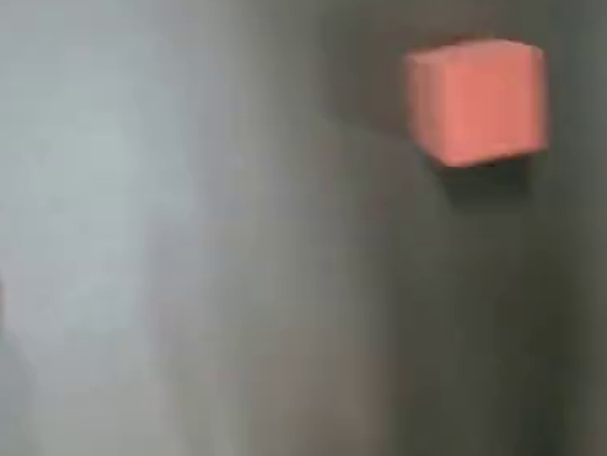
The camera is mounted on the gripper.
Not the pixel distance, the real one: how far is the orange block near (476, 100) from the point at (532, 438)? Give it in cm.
32.9 centimeters.
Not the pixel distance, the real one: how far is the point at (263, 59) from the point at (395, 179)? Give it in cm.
12.4 centimeters.
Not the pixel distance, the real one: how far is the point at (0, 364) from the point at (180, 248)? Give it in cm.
16.7 centimeters.
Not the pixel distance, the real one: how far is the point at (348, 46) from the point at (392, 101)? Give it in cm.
4.7 centimeters.
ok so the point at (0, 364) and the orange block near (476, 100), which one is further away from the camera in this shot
The point at (0, 364).
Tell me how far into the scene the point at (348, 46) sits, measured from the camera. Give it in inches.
17.1 inches.
